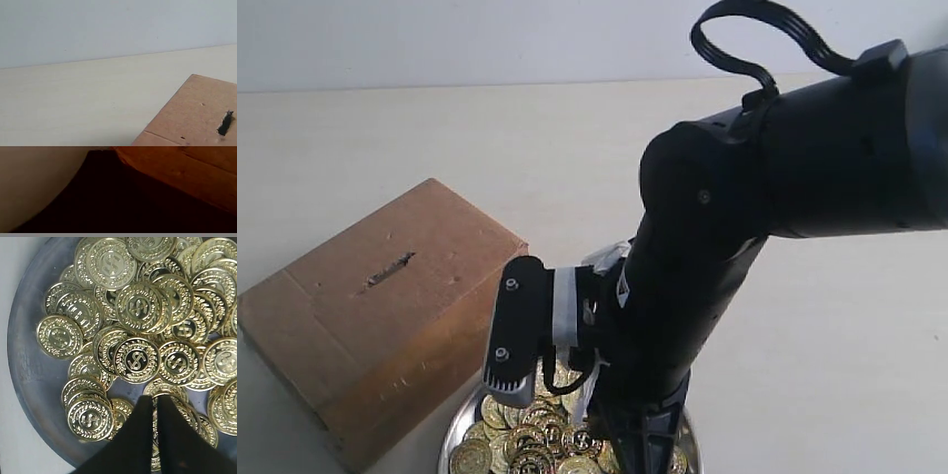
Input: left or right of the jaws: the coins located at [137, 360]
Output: left
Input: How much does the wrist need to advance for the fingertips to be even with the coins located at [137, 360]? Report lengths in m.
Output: ~0.047 m
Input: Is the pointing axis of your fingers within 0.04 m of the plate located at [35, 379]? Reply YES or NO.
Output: NO
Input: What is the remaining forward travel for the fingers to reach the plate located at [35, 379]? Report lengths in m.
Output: ~0.054 m
